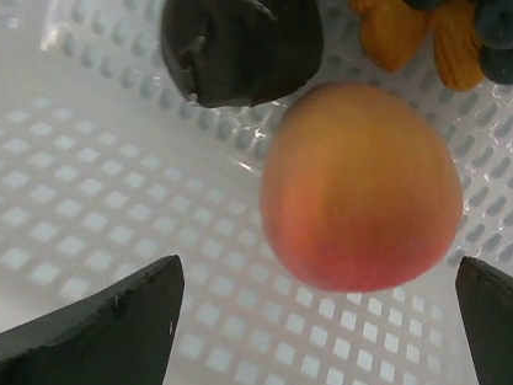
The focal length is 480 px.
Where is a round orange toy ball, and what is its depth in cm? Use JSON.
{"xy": [362, 191], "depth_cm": 14.5}
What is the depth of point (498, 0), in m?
0.134
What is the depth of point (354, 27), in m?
0.187
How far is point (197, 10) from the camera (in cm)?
14.3
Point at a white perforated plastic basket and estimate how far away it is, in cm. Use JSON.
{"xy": [73, 170], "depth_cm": 17.8}
